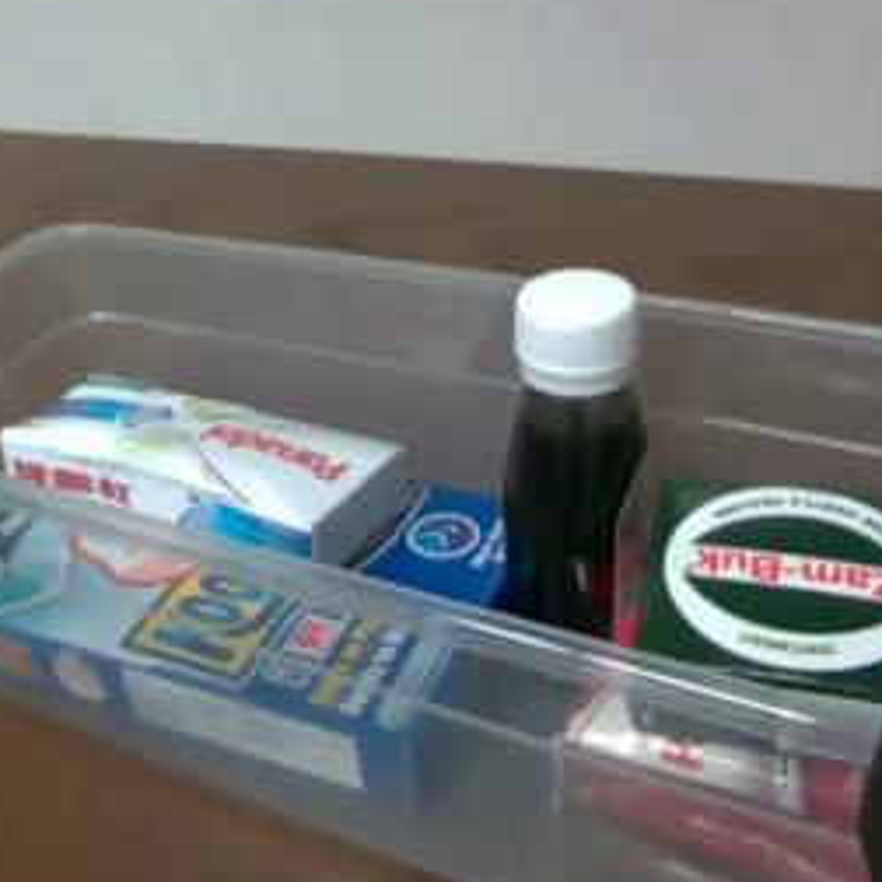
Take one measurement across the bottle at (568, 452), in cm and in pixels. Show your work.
Physical size ≈ 3.3 cm
Edges: (514, 449), (643, 457)
Size in pixels = √((643 − 514)² + (457 − 449)²) = 129 px
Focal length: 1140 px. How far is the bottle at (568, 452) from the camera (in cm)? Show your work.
Distance = focal length × physical size / size in pixels = 1140 × 3.3 / 129 = 29.2 cm
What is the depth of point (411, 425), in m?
0.362
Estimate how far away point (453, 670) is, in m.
0.230
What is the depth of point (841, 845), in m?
0.202
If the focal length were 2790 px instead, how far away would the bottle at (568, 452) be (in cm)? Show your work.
Distance = focal length × physical size / size in pixels = 2790 × 3.3 / 129 = 71.4 cm
